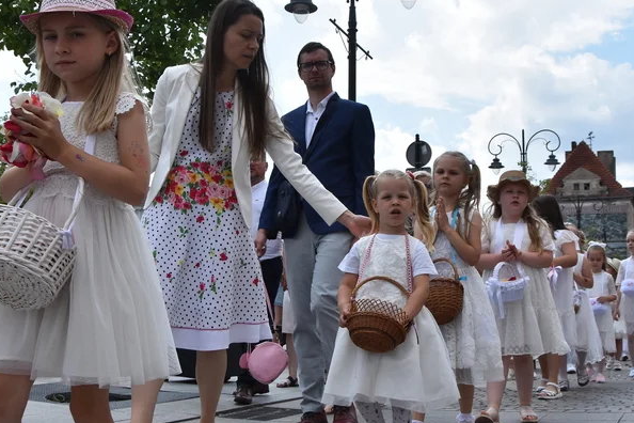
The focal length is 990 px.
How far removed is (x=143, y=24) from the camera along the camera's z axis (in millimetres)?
13350

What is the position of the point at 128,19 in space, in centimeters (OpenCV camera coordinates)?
(-62, -63, 327)

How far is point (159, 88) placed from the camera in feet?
16.7

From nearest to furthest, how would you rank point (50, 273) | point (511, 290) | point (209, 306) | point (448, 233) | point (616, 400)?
point (50, 273)
point (209, 306)
point (448, 233)
point (511, 290)
point (616, 400)

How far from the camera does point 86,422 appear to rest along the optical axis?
2966mm

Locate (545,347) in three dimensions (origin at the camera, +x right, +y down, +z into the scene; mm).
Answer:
(1762, 1047, 7621)

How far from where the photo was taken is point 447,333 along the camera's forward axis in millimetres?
5902

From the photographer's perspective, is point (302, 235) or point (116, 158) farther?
point (302, 235)

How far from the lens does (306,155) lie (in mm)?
6565

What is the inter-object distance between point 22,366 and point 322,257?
348cm

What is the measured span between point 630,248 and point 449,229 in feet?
24.6

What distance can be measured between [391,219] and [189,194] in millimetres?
1041

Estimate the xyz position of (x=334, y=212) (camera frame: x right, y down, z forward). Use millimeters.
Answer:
(92, 3, 5183)

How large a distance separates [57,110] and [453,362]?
350 centimetres

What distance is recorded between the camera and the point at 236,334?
4954mm

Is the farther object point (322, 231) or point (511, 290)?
point (511, 290)

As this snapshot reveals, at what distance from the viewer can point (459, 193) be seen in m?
6.28

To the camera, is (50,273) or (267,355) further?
(267,355)

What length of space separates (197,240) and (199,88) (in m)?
0.79

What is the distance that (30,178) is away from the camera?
3.06 meters

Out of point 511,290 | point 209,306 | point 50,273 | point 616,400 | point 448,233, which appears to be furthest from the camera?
point 616,400

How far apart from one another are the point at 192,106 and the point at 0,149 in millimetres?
2074

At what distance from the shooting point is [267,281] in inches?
356
